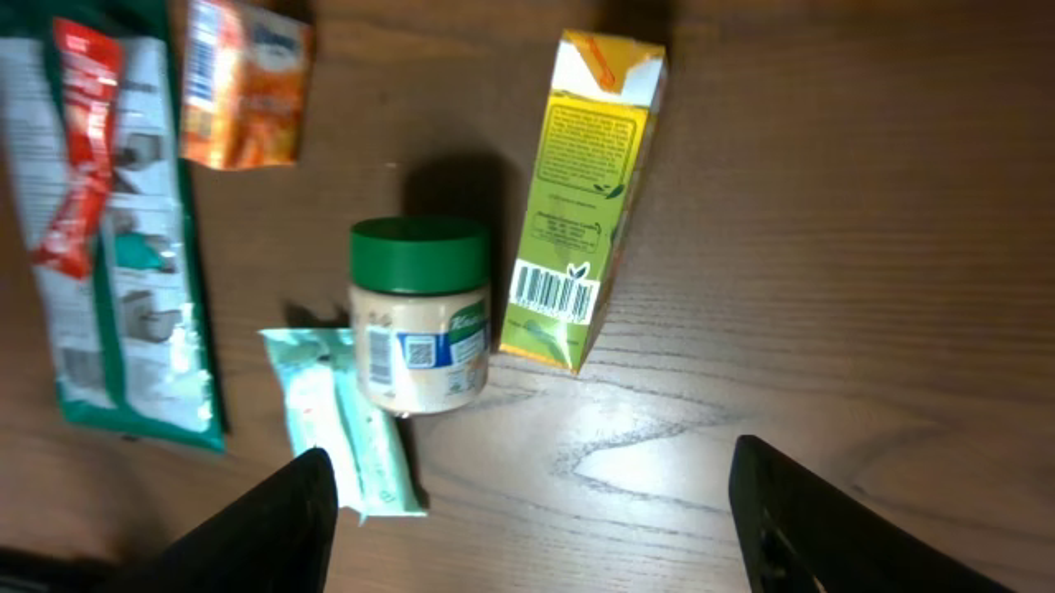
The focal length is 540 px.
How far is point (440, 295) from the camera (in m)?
0.231
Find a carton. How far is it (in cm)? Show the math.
Location: (610, 71)
Endpoints: (548, 362), (616, 38)
Size in pixels = sqrt((616 - 548)^2 + (362 - 38)^2) = 331 px
Actual size: about 12.8 cm
Distance = focal length * actual size / size in pixels = 540 * 12.8 / 331 = 20.9 cm
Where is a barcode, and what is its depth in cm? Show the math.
Location: (557, 295)
Endpoints: (512, 282), (592, 304)
Size in pixels = sqrt((592 - 512)^2 + (304 - 282)^2) = 83 px
Actual size: about 3.4 cm
Distance = focal length * actual size / size in pixels = 540 * 3.4 / 83 = 22.1 cm
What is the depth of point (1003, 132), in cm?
21.3
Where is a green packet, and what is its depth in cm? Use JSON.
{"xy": [335, 420], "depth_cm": 30.8}
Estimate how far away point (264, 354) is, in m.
0.343
